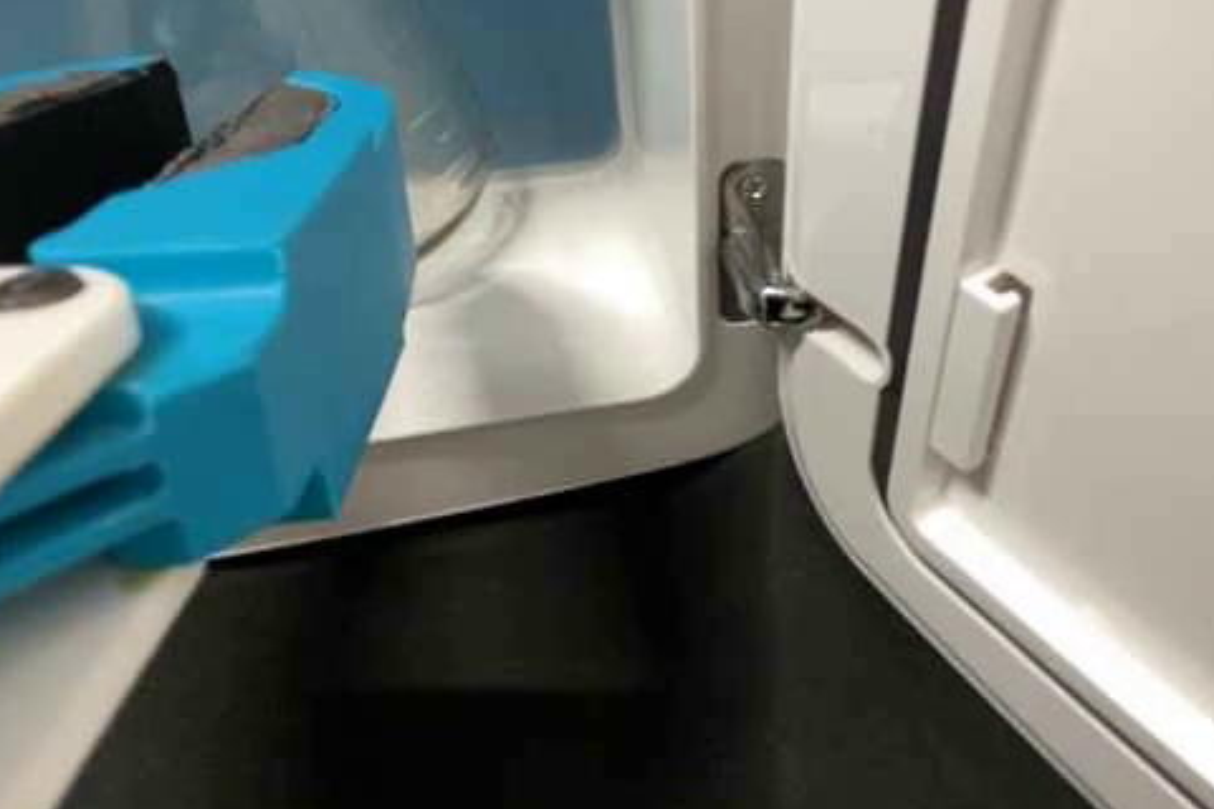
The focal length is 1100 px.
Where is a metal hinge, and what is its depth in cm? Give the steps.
Position in the image: (760, 294)
Edge pixels: (770, 160), (770, 324)
Apparent size = 324 − 160 = 164 px
Actual size ≈ 2.8 cm
Distance = focal length × actual size / apparent size = 1100 × 2.8 / 164 = 18.8 cm
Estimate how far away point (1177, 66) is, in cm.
11.6
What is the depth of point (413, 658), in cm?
20.3
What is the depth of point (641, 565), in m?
0.217
